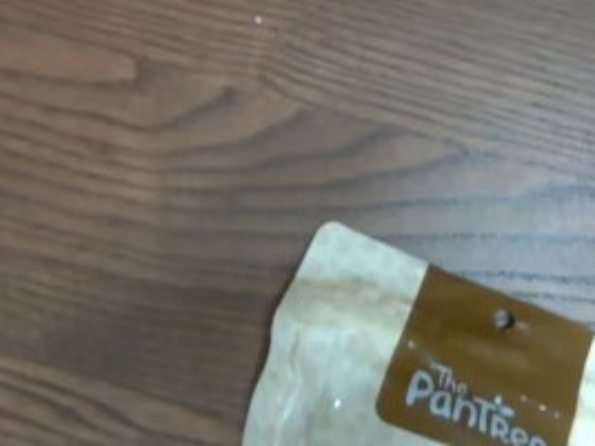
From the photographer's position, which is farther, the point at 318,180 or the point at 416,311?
the point at 318,180

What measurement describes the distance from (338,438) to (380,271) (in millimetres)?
64

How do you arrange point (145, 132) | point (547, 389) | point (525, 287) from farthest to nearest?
point (145, 132) > point (525, 287) > point (547, 389)

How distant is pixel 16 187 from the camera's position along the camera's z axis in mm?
296

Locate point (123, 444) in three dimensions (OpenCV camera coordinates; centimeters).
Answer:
(-6.5, 8.4, 28.2)

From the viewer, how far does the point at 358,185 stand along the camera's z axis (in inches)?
11.13

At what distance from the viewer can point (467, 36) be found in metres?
0.285

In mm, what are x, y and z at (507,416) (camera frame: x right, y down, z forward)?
(74, 68, 244)

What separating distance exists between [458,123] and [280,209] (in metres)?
0.078

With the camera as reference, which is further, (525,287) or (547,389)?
(525,287)

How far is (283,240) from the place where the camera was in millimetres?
283

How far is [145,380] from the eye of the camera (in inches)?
11.15

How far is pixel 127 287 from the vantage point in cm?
28.8

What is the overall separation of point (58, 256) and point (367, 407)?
13.4 cm

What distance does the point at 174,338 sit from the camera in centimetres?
28.4

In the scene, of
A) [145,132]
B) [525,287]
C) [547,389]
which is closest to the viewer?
[547,389]

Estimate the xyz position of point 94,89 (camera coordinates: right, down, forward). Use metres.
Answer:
(-0.078, -0.052, 0.297)

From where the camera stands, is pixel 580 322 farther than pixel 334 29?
No

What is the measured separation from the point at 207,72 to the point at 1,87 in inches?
3.19

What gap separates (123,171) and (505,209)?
0.492 feet

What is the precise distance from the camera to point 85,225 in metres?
0.292

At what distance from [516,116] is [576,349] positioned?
94 mm

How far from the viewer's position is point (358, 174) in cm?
28.3
